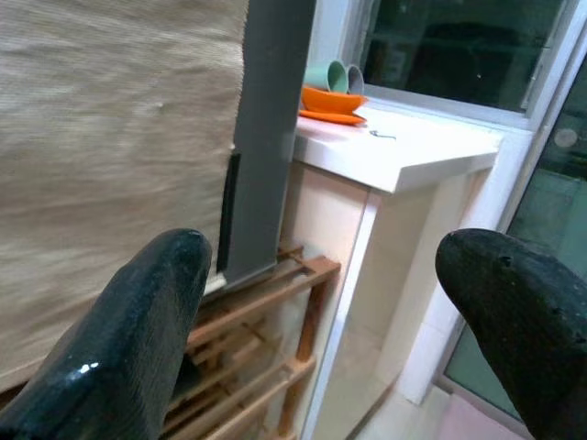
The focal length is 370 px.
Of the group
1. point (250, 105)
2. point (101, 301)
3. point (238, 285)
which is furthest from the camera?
point (238, 285)

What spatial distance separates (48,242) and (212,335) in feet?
0.678

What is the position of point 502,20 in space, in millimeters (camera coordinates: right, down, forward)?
(500, -475, 877)

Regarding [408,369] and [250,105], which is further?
[408,369]

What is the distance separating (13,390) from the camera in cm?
26.5

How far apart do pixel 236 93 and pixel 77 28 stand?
13.1 centimetres

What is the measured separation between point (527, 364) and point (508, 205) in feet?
3.240

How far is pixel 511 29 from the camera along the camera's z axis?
0.870m

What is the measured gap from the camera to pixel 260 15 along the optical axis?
12.65 inches

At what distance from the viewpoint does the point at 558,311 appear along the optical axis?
0.204ft

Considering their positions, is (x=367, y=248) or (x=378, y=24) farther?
(x=378, y=24)

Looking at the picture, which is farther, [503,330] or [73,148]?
[73,148]

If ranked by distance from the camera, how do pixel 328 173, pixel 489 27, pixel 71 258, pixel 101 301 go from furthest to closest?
pixel 489 27
pixel 328 173
pixel 71 258
pixel 101 301

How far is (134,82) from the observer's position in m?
0.250

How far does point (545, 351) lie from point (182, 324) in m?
0.073

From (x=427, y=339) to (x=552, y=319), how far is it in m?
1.068

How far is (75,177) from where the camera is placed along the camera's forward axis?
9.47 inches

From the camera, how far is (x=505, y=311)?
74mm

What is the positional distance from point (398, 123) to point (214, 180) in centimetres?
72.8

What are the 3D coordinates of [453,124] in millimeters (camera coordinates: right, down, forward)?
(405, -238, 931)

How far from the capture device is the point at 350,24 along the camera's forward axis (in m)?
1.040

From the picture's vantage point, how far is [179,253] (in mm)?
83

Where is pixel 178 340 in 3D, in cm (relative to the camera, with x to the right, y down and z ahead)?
(-2.6, 2.7, 8.2)
